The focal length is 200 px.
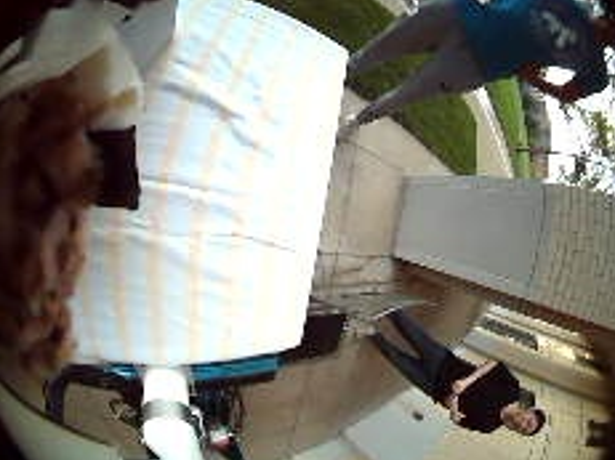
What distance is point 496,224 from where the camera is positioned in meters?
1.040

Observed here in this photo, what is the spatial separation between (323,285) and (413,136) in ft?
5.342

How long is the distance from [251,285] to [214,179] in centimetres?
19.2

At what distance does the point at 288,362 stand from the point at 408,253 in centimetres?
133.1

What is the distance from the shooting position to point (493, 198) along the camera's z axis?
106.2 cm

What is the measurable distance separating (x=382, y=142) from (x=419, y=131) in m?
0.550

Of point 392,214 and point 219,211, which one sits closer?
point 219,211

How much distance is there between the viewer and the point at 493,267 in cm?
102.8

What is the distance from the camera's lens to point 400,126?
1579 millimetres

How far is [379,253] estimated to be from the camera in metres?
1.670

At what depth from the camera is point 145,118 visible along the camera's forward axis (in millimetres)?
216

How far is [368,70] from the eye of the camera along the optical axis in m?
1.240

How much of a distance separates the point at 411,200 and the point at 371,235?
51.4 centimetres

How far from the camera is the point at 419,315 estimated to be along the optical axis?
2.316 metres

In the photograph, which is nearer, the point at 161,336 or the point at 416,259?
the point at 161,336

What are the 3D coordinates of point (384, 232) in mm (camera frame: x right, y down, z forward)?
(662, 26, 1659)

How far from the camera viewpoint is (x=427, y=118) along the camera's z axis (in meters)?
1.714

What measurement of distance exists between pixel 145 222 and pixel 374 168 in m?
1.528

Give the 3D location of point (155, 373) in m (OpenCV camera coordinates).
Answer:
(-0.290, 0.273, 0.267)

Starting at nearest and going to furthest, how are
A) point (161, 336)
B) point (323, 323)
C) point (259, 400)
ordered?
point (161, 336)
point (323, 323)
point (259, 400)

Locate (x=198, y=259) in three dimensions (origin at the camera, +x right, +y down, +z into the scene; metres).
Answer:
(-0.173, 0.047, 0.295)

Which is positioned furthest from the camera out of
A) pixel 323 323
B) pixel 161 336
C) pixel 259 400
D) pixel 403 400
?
pixel 403 400
